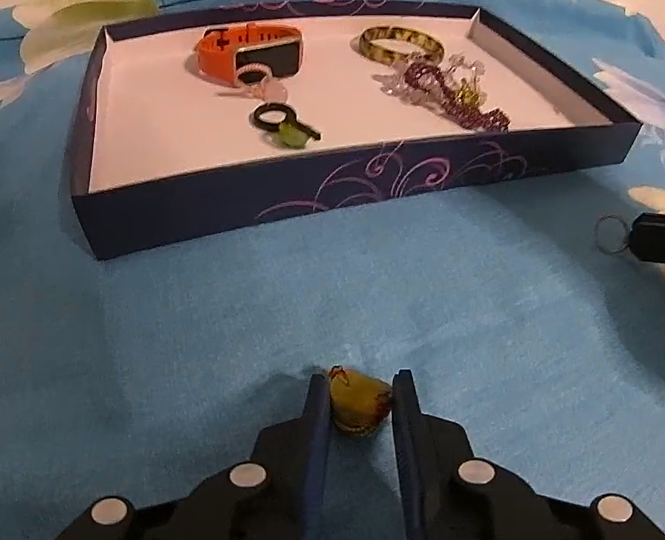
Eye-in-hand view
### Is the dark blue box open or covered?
Open, with no lid on

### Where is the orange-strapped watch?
The orange-strapped watch is inside the shallow dark blue box, towards its left side.

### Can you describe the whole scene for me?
A shallow dark blue box with pink swirls and a pale inside sits on a blue cloth with flower shapes on it. It holds a watch with an orange strap, a patterned bangle, some beaded jewellery and a few small ring-like pieces. In front of it, a small yellowish object is between the dark jaws of a gripper, and a black object with a metal ring is at the right edge.

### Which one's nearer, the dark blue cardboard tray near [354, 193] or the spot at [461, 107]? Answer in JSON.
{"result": "dark blue cardboard tray near [354, 193]"}

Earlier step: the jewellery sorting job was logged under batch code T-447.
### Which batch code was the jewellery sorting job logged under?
The jewellery sorting job was logged under batch code T-447.

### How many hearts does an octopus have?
An octopus has three hearts.

